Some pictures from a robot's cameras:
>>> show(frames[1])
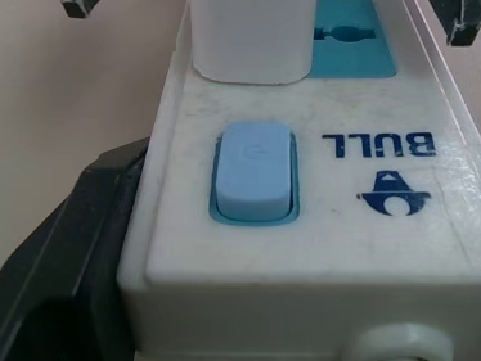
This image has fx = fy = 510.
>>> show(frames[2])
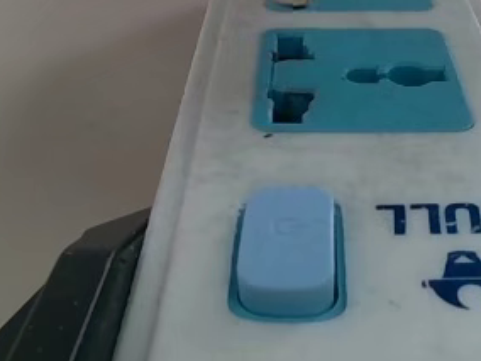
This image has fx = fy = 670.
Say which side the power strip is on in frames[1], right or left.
Right.
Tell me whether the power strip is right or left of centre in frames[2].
Right.
